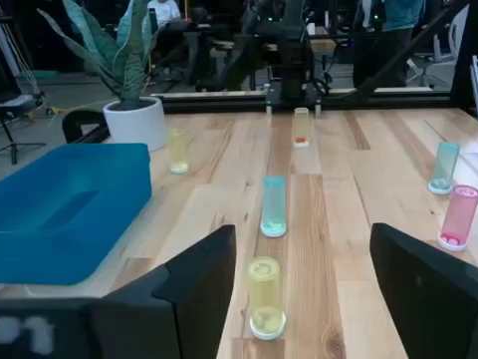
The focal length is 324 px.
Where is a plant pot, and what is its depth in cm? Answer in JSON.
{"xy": [136, 123], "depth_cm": 53.6}
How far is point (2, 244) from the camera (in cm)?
26.6
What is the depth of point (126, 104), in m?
0.545
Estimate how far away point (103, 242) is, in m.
0.317
